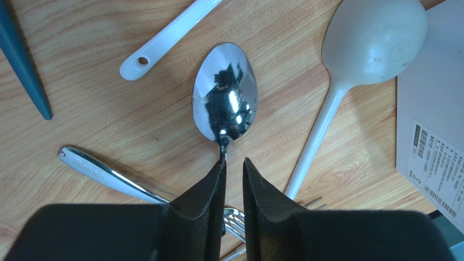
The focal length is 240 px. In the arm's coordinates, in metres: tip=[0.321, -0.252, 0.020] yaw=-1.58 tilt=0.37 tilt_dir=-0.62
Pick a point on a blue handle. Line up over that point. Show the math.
Blue handle: at (22, 65)
Where the gripper would land: (230, 152)
Error right in the picture ≈ -0.092 m
Error up in the picture ≈ 0.066 m
Picture right, in the arm's axes = (cos(yaw), sin(yaw)) = (cos(-1.58), sin(-1.58)) = (-0.009, -1.000)
Picture up, in the arm's axes = (-sin(yaw), cos(yaw)) = (1.000, -0.009)
Move = error right × picture right + error up × picture up = -0.092 × (-0.009, -1.000) + 0.066 × (1.000, -0.009) = (0.067, 0.091) m
New position = tip + move = (0.321, -0.252) + (0.067, 0.091) = (0.388, -0.161) m
Distance to move = √(0.067² + 0.091²) = 0.113 m
Already lined up (within 0.02 m)? 0.113 ≥ 0.02, so no
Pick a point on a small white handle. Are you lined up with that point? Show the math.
Small white handle: at (163, 38)
Where the gripper would land: (230, 152)
Error right in the picture ≈ -0.033 m
Error up in the picture ≈ 0.075 m
Picture right, in the arm's axes = (cos(yaw), sin(yaw)) = (cos(-1.58), sin(-1.58)) = (-0.009, -1.000)
Picture up, in the arm's axes = (-sin(yaw), cos(yaw)) = (1.000, -0.009)
Move = error right × picture right + error up × picture up = -0.033 × (-0.009, -1.000) + 0.075 × (1.000, -0.009) = (0.075, 0.032) m
New position = tip + move = (0.321, -0.252) + (0.075, 0.032) = (0.396, -0.220) m
Distance to move = √(0.075² + 0.032²) = 0.082 m
Lined up (within 0.02 m)? 0.082 ≥ 0.02, so no
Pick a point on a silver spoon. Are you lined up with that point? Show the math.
Silver spoon: at (225, 98)
Where the gripper would land: (230, 152)
Error right in the picture ≈ -0.005 m
Error up in the picture ≈ 0.044 m
Picture right, in the arm's axes = (cos(yaw), sin(yaw)) = (cos(-1.58), sin(-1.58)) = (-0.009, -1.000)
Picture up, in the arm's axes = (-sin(yaw), cos(yaw)) = (1.000, -0.009)
Move = error right × picture right + error up × picture up = -0.005 × (-0.009, -1.000) + 0.044 × (1.000, -0.009) = (0.044, 0.005) m
New position = tip + move = (0.321, -0.252) + (0.044, 0.005) = (0.365, -0.247) m
Distance to move = √(0.044² + 0.005²) = 0.044 m
Lined up (within 0.02 m)? 0.044 ≥ 0.02, so no
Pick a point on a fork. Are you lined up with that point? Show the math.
Fork: at (235, 218)
Where the gripper would land: (230, 152)
Error right in the picture ≈ 0.004 m
Error up in the picture ≈ -0.076 m
Picture right, in the arm's axes = (cos(yaw), sin(yaw)) = (cos(-1.58), sin(-1.58)) = (-0.009, -1.000)
Picture up, in the arm's axes = (-sin(yaw), cos(yaw)) = (1.000, -0.009)
Move = error right × picture right + error up × picture up = 0.004 × (-0.009, -1.000) + (-0.076) × (1.000, -0.009) = (-0.076, -0.003) m
New position = tip + move = (0.321, -0.252) + (-0.076, -0.003) = (0.245, -0.255) m
Distance to move = √((-0.076)² + (-0.003)²) = 0.076 m
Lined up (within 0.02 m)? 0.076 ≥ 0.02, so no
